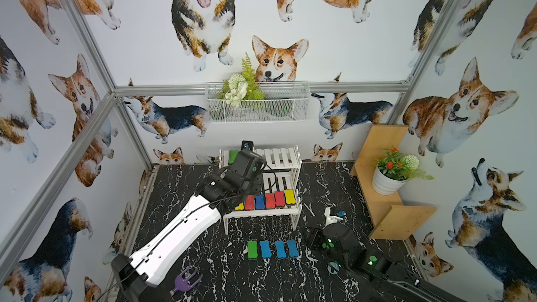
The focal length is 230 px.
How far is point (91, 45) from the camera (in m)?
0.799
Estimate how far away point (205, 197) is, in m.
0.482
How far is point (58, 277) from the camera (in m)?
0.662
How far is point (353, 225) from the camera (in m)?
1.008
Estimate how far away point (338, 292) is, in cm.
83.5
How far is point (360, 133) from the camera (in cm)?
116.3
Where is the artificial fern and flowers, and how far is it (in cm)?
(237, 88), 80.7 cm
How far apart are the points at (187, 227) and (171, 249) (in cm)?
4.9
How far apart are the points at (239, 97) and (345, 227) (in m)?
0.543
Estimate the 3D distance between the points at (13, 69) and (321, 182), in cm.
112.4
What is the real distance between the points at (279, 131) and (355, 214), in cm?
51.4
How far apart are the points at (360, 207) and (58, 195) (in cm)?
111.0
